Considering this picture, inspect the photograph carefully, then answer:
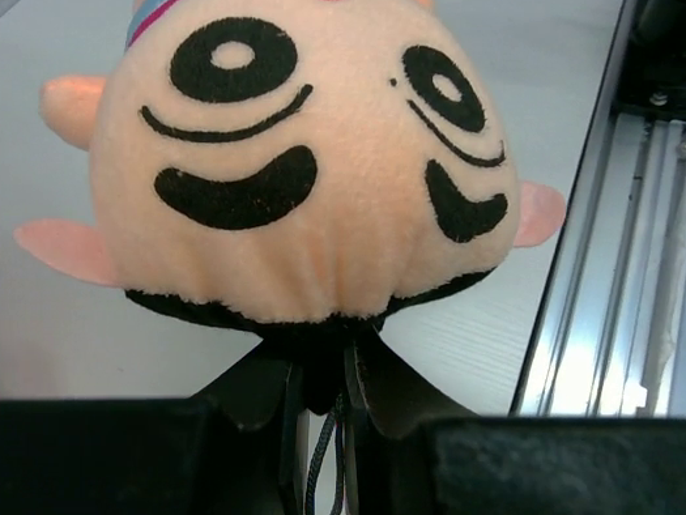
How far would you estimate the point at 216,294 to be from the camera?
0.095 meters

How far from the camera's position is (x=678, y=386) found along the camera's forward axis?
1.159 feet

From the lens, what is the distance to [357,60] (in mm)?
96

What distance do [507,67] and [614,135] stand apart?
123 mm

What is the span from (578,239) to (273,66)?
380 millimetres

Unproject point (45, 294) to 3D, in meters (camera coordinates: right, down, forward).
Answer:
(-0.251, 0.031, 0.417)

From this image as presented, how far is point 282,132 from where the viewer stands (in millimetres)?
89

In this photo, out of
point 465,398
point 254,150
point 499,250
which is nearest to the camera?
point 254,150

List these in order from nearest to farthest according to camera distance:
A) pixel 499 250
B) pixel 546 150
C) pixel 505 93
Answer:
pixel 499 250
pixel 546 150
pixel 505 93

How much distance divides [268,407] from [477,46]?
0.539m

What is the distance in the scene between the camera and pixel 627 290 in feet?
1.278

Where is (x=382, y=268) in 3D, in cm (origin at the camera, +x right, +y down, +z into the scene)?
(0.7, 0.2, 9.5)

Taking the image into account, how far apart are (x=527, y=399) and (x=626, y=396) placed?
6.6 cm

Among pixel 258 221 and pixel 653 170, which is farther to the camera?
pixel 653 170

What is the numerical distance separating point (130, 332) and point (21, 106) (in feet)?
1.048

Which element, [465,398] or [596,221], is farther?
[596,221]

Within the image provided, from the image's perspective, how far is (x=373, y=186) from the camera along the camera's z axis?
0.296 feet

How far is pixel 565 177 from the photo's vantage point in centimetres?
44.5

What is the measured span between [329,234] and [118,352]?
0.353 m

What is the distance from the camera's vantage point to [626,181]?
438 millimetres

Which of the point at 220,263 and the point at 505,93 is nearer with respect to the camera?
the point at 220,263

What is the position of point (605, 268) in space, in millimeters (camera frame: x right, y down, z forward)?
(202, 8, 400)

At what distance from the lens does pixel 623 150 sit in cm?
45.4
